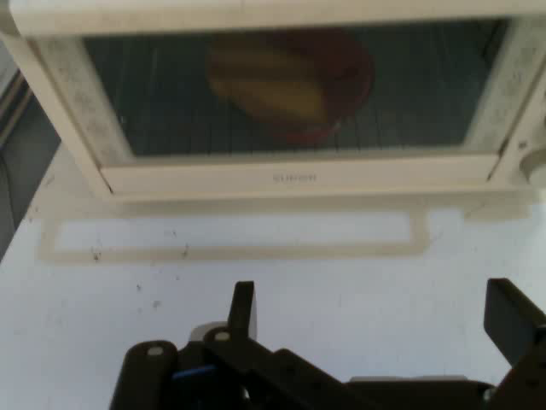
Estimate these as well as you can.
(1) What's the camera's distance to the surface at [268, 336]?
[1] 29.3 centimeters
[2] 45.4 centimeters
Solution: [2] 45.4 centimeters
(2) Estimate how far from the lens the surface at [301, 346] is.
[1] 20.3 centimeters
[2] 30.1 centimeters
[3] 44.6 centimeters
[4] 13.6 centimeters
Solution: [3] 44.6 centimeters
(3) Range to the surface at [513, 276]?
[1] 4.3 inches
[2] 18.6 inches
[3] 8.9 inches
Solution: [2] 18.6 inches
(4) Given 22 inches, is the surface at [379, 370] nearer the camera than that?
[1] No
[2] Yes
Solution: [2] Yes
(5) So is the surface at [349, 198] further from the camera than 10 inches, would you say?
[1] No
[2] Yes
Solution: [2] Yes
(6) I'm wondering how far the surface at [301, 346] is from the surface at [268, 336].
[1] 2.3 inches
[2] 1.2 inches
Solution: [2] 1.2 inches
